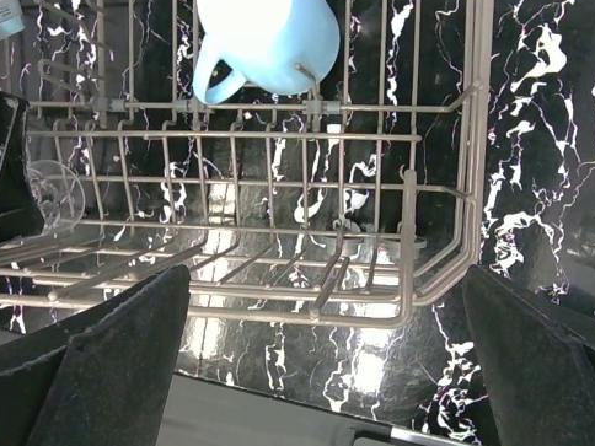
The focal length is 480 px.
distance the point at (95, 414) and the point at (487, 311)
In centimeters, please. around 9.5 centimeters
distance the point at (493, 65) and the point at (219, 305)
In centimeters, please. around 32.6 centimeters
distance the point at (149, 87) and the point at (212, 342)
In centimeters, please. around 24.8 centimeters
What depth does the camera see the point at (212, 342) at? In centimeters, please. around 47.4 centimeters
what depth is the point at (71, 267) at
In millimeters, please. around 496 millimeters
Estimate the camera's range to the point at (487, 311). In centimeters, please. around 12.5 centimeters
